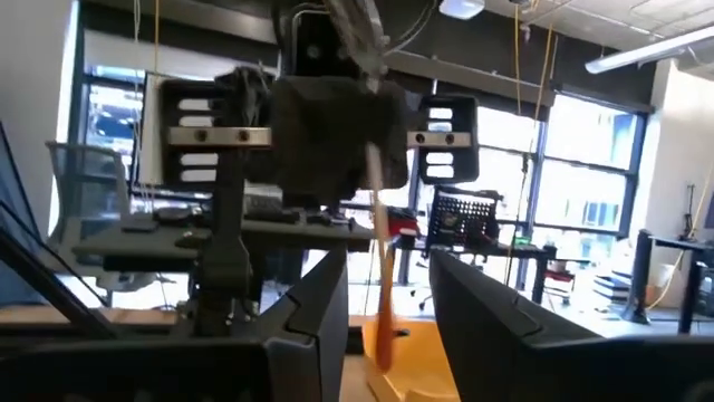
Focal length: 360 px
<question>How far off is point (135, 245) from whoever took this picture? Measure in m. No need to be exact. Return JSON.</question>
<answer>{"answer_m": 0.9}</answer>
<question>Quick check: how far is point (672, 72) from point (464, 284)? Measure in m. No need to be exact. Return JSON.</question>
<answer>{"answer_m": 5.9}</answer>
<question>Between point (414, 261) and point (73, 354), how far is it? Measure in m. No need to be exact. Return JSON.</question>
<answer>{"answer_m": 3.7}</answer>
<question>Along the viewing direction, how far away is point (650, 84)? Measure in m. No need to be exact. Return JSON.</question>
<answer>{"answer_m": 4.4}</answer>
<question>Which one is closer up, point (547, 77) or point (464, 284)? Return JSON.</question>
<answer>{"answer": "point (464, 284)"}</answer>
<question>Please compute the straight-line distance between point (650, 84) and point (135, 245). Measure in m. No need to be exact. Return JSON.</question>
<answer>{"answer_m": 5.6}</answer>
